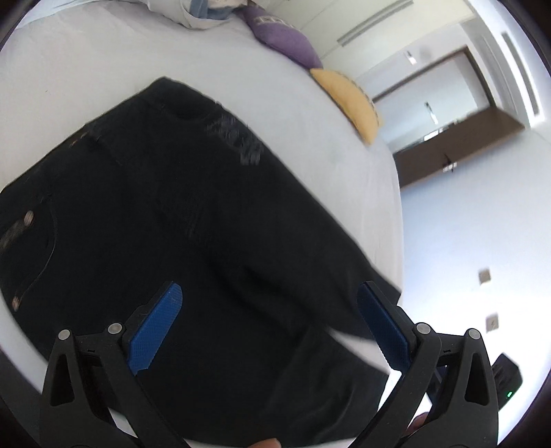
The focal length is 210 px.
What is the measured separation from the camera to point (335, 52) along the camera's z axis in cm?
133.9

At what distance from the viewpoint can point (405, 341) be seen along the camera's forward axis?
6.2 cm

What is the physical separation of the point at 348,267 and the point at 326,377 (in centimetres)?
19.2

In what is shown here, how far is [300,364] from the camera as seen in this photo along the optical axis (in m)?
0.227

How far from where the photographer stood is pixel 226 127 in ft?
0.911

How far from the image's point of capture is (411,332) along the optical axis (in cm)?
6.5

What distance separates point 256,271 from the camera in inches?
9.23

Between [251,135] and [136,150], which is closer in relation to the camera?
[136,150]

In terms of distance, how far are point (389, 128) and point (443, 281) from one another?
2498mm

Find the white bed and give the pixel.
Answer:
(86, 69)

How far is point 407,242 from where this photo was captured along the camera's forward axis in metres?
1.399

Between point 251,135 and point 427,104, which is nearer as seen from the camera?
point 251,135

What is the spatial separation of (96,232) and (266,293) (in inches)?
7.47

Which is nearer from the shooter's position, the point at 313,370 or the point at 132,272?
the point at 132,272

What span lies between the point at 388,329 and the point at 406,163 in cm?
236.5

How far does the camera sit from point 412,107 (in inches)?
85.17

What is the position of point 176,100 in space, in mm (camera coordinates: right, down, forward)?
(-128, -167, 232)

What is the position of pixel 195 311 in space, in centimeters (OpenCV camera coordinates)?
(-7.4, 8.4, 18.4)
